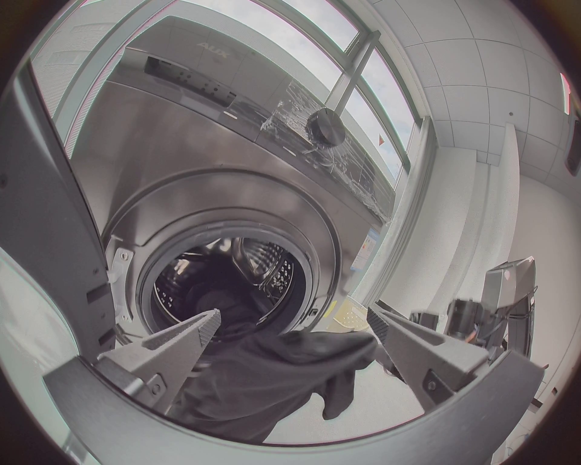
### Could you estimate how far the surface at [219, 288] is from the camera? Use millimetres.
392

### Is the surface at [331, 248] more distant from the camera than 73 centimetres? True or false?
False

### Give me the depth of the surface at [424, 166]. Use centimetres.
162.9

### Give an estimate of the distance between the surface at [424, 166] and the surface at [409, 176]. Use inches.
13.6

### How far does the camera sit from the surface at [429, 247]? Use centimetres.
175.1

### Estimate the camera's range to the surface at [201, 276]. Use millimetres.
467

